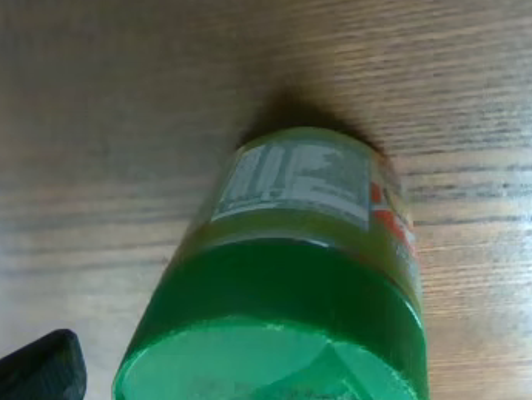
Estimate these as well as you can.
Prompt: Sideways adjustment for the green-lidded jar located at (275, 368)? Tell me briefly.
Response: 0.4 in left, roughly.

